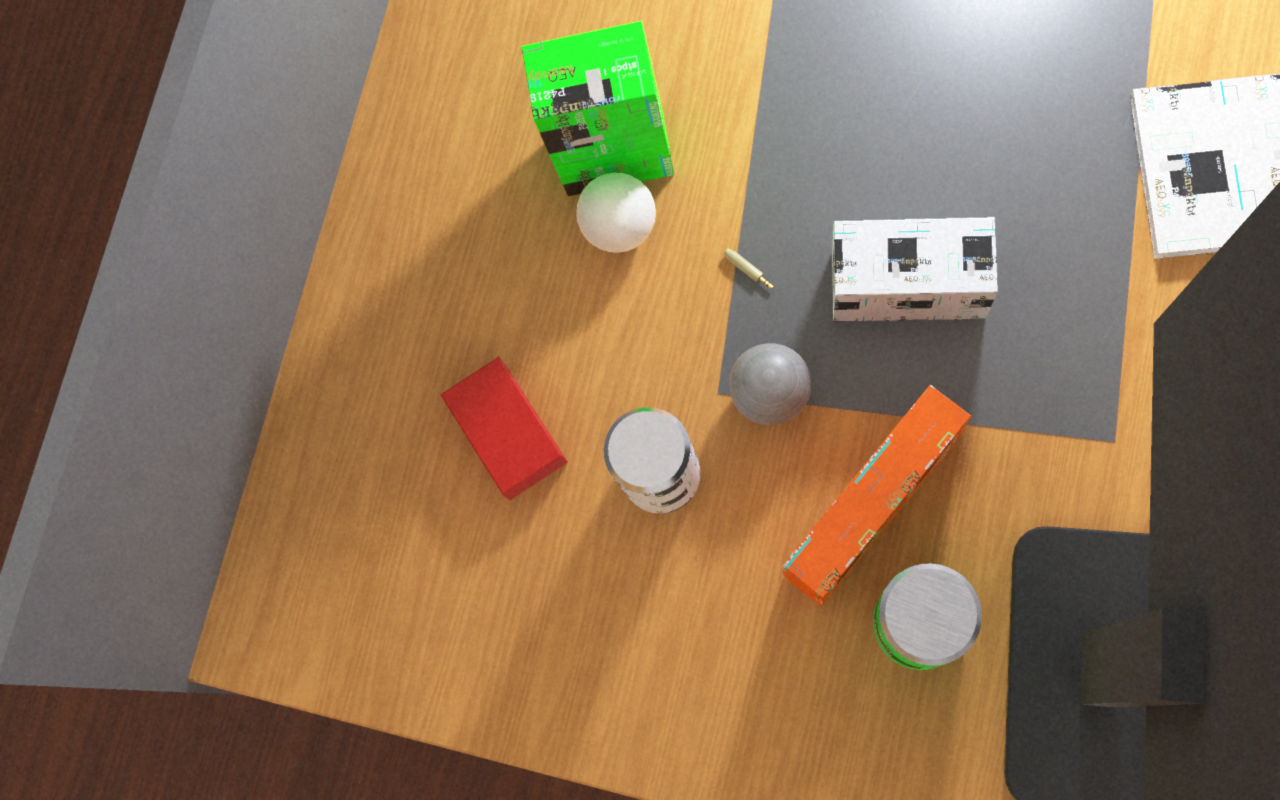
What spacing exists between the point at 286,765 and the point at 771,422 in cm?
99.3

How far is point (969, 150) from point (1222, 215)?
0.211 meters

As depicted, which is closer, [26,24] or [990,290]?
[990,290]

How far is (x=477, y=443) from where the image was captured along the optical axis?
123.3cm

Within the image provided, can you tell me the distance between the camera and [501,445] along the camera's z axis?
1.230 meters

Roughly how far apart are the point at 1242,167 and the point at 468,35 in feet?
2.213

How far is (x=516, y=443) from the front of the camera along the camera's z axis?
48.39 inches

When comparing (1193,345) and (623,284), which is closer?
(1193,345)

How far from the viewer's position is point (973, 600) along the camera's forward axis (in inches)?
42.87

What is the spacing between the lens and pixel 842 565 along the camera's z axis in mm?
1127

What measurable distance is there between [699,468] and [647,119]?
28.5cm

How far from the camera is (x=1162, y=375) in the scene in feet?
3.511

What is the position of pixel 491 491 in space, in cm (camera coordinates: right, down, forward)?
(-12.5, 7.7, 125.7)

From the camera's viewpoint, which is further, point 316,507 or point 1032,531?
point 316,507

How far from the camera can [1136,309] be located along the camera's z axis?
1.231 m

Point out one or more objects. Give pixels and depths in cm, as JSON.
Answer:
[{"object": "plug", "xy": [746, 267], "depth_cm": 126.4}]

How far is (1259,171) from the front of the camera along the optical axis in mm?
1228

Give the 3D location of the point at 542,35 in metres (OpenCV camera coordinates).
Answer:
(-0.087, -0.326, 1.339)
